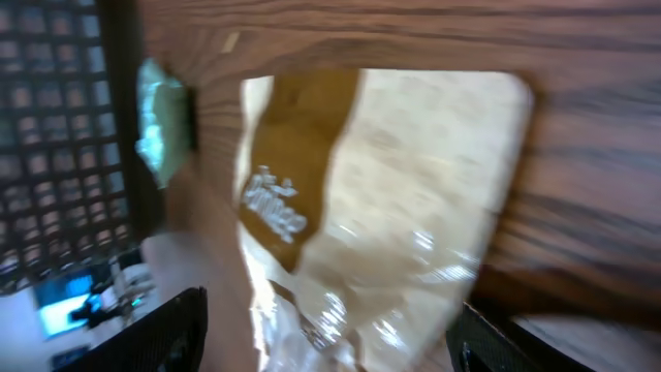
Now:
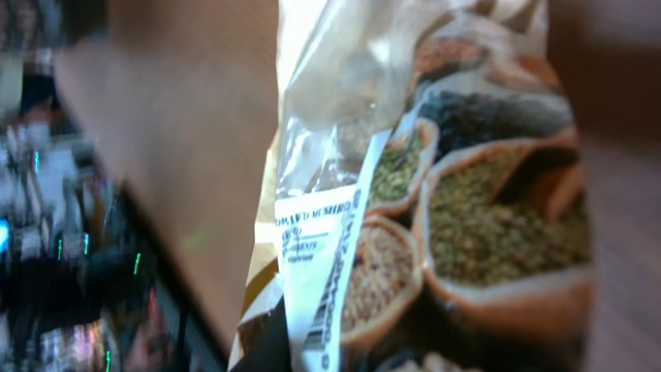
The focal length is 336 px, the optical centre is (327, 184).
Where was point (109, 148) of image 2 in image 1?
hidden
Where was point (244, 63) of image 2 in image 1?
[238, 281]
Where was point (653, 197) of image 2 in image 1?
out of view
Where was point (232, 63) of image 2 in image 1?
[231, 278]
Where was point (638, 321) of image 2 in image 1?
out of view
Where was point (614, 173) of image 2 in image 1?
out of view
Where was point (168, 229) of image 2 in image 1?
out of view
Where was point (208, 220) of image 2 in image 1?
out of view
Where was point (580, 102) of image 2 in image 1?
out of view
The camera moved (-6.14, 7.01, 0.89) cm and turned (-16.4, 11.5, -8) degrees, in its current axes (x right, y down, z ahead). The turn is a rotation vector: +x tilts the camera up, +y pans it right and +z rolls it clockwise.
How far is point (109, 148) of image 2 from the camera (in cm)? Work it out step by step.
Same point in image 1: hidden, so can't triangulate
Depth by eye ≈ 52.9 cm
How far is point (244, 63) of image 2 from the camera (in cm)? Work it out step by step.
Same point in image 1: (238, 281)
Lens distortion: small
Without the rotation = (238, 281) rotated by (16.4, -11.5, 8) degrees = (159, 167)
Parallax in y = 167 - 63 = 104 px
Pixels from centre = 167 - 184 = -17 px
Depth = (focal length * move down - pixels from centre * move ahead) / parallax = (336 * 7.01 - (-17) * 0.89) / 104 = (2355.36 - (-15.13)) / 104 = 2370.49 / 104 = 22.8 cm
